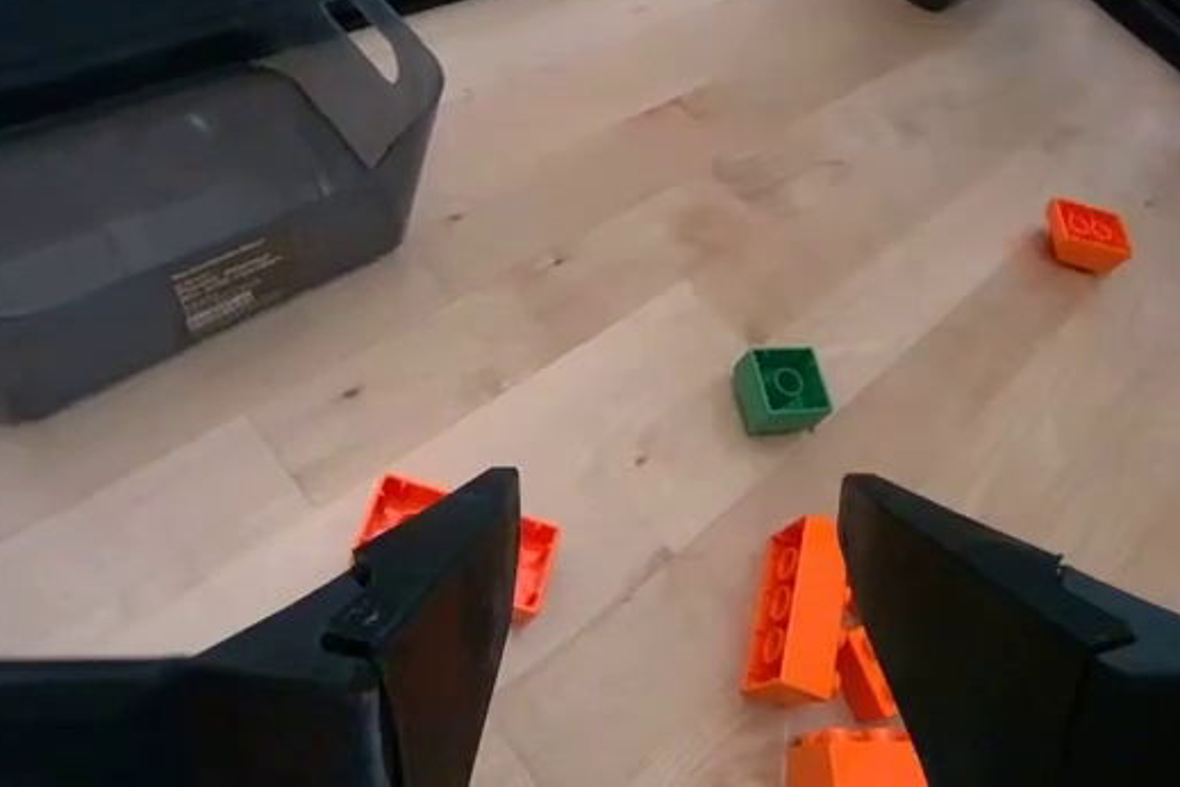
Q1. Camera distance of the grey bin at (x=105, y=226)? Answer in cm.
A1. 29.4 centimetres

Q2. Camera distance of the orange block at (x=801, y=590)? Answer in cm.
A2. 26.6 centimetres

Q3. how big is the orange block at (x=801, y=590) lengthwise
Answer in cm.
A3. 6.8 centimetres

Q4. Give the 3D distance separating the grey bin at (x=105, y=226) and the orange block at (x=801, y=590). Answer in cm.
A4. 30.7 centimetres

